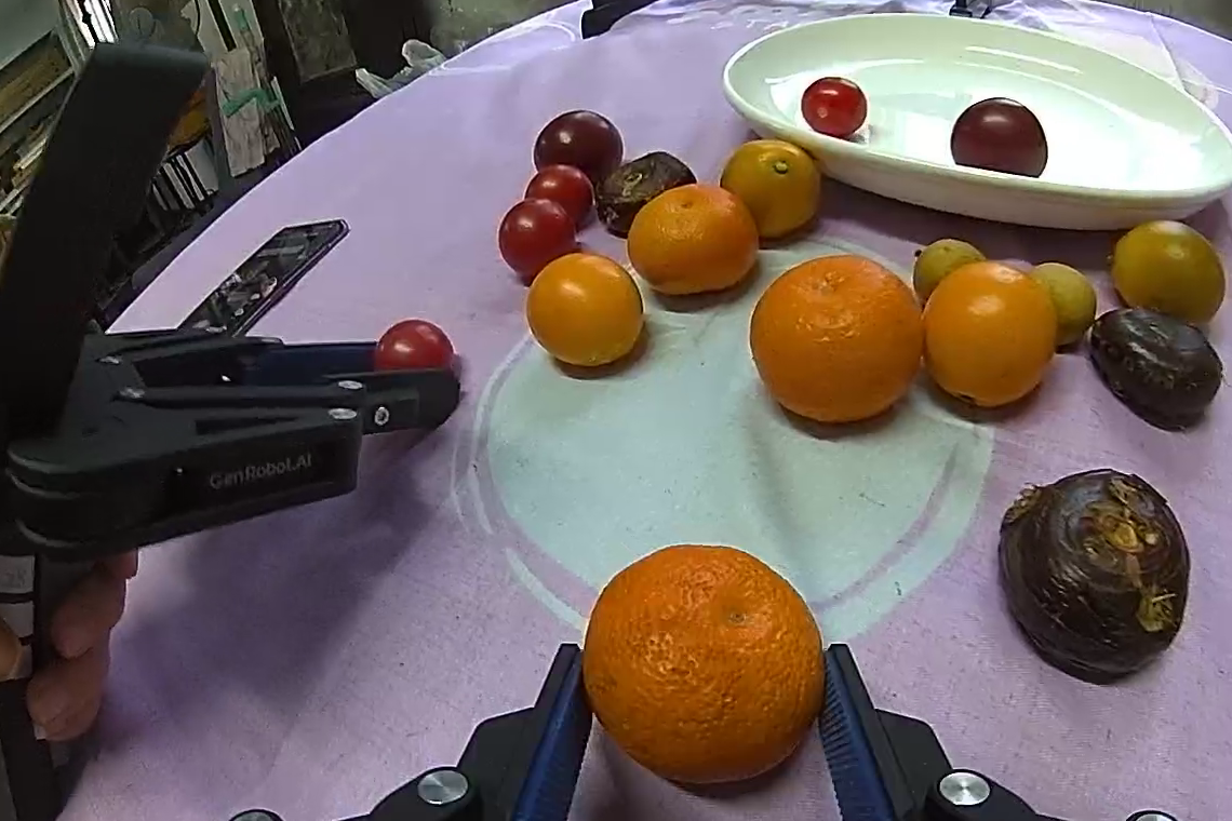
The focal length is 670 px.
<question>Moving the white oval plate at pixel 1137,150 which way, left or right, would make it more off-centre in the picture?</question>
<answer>right</answer>
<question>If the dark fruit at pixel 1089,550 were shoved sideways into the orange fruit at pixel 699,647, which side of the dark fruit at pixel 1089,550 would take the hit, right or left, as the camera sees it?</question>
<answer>left</answer>
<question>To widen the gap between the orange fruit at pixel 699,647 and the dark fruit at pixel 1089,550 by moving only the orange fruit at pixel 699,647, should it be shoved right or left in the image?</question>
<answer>left</answer>
